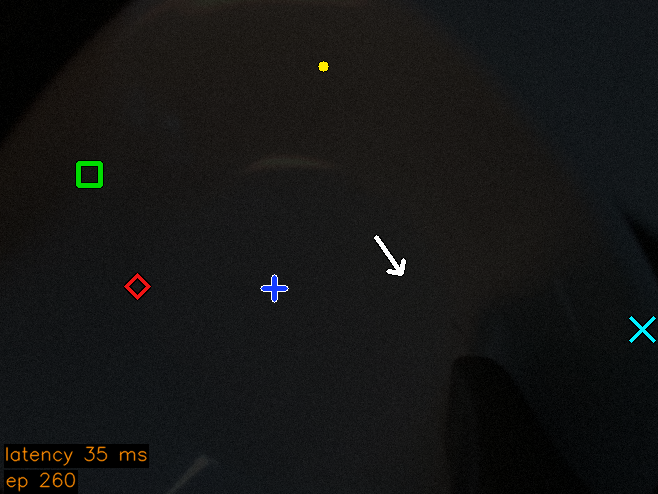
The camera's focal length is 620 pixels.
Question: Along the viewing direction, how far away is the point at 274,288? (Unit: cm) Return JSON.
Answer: {"value_cm": 12.8}

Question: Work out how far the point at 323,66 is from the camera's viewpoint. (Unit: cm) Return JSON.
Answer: {"value_cm": 11.8}

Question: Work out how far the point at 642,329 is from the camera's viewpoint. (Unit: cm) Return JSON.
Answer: {"value_cm": 11.7}

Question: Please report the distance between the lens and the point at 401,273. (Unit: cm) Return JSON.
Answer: {"value_cm": 12.3}

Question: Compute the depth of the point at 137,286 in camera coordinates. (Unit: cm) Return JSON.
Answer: {"value_cm": 13.2}

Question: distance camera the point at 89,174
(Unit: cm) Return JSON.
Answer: {"value_cm": 12.9}

